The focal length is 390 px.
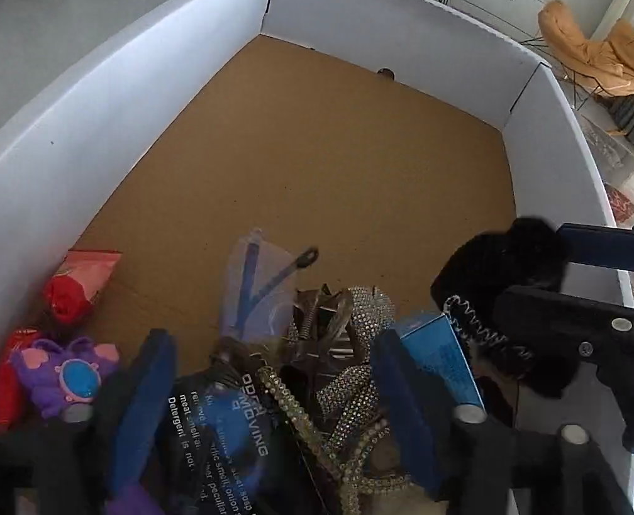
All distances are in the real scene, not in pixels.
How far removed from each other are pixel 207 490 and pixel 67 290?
10.8 cm

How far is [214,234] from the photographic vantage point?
219mm

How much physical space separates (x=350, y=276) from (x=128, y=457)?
177mm

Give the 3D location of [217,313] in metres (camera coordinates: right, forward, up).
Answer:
(-0.051, 0.195, -0.029)

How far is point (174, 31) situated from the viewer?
0.657 feet

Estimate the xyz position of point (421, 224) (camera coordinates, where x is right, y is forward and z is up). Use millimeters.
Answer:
(76, 271, 23)

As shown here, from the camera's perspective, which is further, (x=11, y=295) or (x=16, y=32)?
(x=16, y=32)

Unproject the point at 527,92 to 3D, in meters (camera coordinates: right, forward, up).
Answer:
(0.219, 0.325, 0.161)

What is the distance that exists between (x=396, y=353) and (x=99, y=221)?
7.23 inches

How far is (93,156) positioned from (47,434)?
16.2 cm

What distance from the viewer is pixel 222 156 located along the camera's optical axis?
252 millimetres

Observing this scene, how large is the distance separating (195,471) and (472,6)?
117.51 inches

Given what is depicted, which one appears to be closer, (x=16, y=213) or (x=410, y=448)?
(x=410, y=448)

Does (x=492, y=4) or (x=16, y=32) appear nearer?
(x=16, y=32)

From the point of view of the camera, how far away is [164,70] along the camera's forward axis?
21.1cm

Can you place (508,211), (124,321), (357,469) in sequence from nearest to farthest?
(357,469)
(124,321)
(508,211)

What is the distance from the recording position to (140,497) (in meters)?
0.11

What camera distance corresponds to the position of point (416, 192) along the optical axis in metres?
0.29

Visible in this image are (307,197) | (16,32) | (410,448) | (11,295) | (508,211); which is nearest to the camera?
(410,448)

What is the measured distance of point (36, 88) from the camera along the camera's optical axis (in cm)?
106.0

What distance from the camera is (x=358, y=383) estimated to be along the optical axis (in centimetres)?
14.1

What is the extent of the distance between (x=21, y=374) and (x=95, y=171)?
0.385 ft

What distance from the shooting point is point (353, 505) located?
0.12 meters
